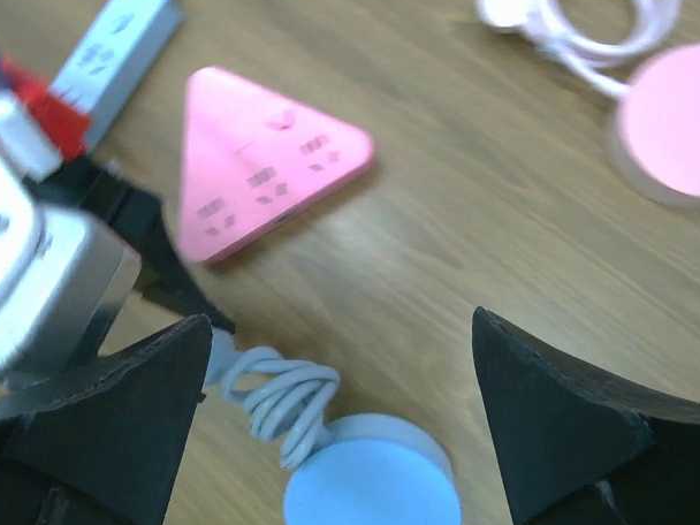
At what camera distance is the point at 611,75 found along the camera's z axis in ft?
1.03

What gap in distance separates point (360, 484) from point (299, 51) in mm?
314

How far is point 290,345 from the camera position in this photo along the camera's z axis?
325mm

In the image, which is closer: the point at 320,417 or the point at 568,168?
the point at 320,417

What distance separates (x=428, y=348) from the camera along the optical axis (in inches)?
12.13

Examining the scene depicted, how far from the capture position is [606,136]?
31.0 cm

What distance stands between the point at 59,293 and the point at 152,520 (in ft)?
0.19

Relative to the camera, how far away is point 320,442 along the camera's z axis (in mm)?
248

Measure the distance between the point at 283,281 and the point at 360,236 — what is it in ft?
0.21

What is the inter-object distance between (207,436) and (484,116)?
0.30m

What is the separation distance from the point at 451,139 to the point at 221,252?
18.2cm

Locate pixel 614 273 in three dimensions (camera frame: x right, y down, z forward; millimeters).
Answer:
(174, 7, 295)

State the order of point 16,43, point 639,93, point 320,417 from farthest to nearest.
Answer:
point 16,43 → point 639,93 → point 320,417

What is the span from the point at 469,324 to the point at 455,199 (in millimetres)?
87

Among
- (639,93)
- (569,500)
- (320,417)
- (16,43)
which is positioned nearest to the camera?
(569,500)

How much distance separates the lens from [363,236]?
12.93 inches

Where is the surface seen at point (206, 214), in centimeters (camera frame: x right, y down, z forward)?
(-9.9, -3.3, 31.5)

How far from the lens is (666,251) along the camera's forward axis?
29.2cm

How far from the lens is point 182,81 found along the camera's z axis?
37.5 centimetres

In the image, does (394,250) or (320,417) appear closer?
(320,417)

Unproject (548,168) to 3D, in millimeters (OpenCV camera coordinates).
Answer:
(138, -65, 313)

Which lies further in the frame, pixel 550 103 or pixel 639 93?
pixel 550 103

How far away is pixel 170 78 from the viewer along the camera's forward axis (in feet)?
1.24
